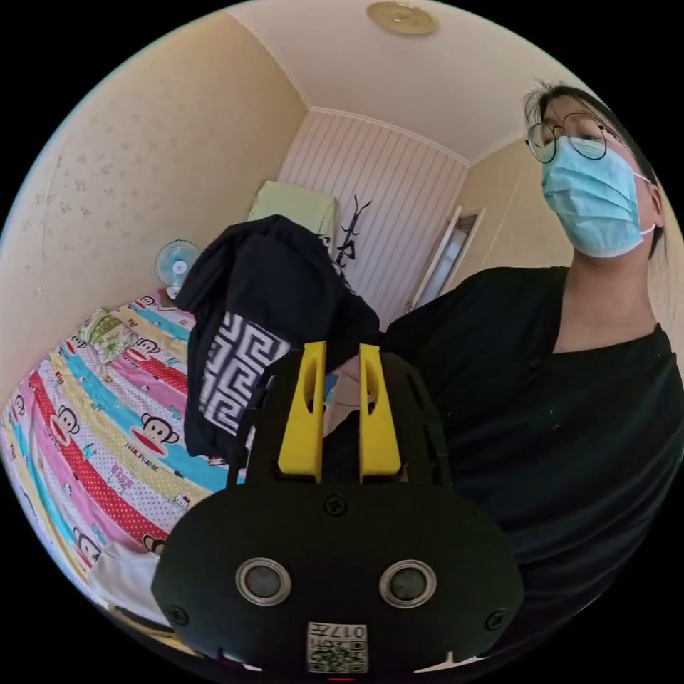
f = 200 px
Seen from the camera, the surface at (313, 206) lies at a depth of 1.87m.
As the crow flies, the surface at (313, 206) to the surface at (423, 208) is 1.26m.
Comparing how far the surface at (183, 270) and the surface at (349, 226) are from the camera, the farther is the surface at (349, 226).
